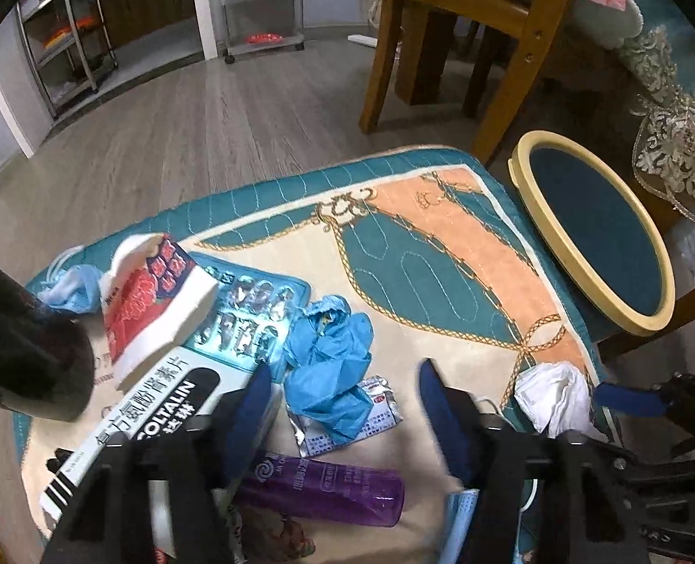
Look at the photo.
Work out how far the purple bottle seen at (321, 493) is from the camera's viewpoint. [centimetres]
around 10.7cm

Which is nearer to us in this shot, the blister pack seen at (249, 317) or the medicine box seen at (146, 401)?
the medicine box

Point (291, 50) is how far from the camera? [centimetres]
around 96.7cm

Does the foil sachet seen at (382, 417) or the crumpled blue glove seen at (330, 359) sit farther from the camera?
the foil sachet

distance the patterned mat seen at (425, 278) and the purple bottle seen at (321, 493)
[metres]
around 0.146m

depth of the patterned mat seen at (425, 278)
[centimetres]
around 19.4cm

